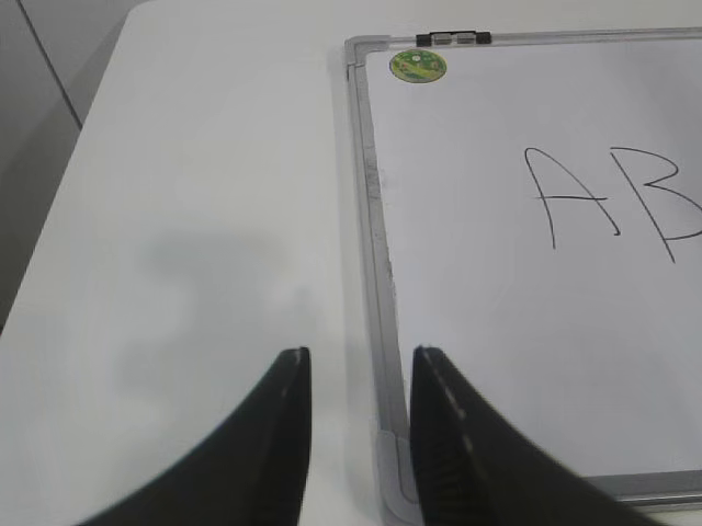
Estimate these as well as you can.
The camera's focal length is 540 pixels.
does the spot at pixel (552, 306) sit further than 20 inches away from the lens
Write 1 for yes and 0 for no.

0

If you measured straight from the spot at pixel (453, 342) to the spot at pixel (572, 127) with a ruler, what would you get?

Straight line: 9.9 inches.

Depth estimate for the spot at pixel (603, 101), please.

20.0 inches from the camera.

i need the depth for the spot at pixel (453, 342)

Approximately 13.9 inches.

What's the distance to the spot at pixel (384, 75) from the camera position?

I'd say 21.0 inches.

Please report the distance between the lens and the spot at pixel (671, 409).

Estimated at 12.9 inches.

